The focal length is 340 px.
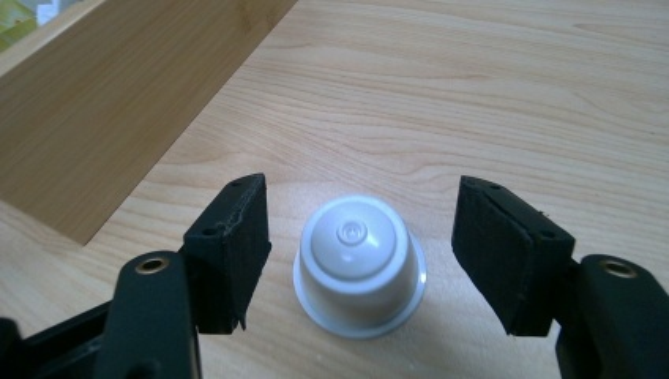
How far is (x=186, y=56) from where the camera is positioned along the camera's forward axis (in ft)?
0.599

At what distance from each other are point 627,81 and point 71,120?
0.872ft

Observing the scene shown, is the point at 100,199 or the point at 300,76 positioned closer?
the point at 100,199

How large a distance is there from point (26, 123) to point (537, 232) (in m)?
0.170

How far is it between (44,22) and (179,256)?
147mm

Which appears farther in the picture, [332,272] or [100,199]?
[100,199]

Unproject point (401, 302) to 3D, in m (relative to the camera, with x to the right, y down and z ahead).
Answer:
(0.024, 0.041, 0.124)

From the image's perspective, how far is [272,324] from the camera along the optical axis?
133mm

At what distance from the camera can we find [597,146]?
0.159m

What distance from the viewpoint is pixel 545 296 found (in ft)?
0.227

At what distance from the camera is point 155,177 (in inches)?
7.12

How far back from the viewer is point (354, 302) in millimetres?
113

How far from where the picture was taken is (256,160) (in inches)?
7.06

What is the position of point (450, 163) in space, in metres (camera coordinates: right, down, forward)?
(0.056, -0.012, 0.163)

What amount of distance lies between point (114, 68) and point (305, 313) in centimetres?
13.4

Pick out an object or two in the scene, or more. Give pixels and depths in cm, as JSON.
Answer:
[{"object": "white capsule", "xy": [358, 264], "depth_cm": 11.0}]

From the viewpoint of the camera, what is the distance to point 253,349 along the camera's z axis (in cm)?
12.9

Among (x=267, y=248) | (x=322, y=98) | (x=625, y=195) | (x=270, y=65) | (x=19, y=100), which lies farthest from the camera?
(x=270, y=65)
